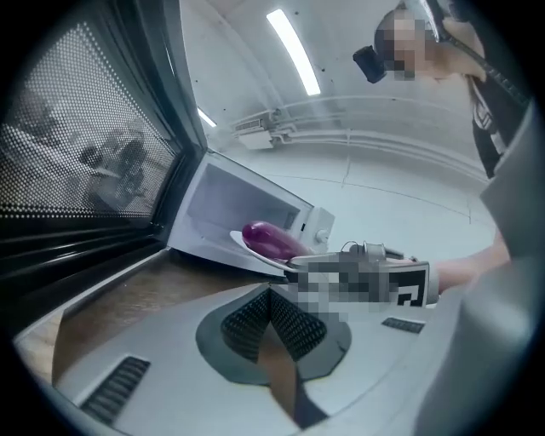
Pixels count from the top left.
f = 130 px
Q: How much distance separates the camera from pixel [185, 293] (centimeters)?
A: 16 cm
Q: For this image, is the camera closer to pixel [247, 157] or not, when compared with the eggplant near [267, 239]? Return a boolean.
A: false
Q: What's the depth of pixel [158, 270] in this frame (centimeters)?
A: 17 cm
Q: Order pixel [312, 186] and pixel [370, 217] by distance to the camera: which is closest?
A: pixel [370, 217]
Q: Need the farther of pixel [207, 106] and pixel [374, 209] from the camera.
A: pixel [207, 106]
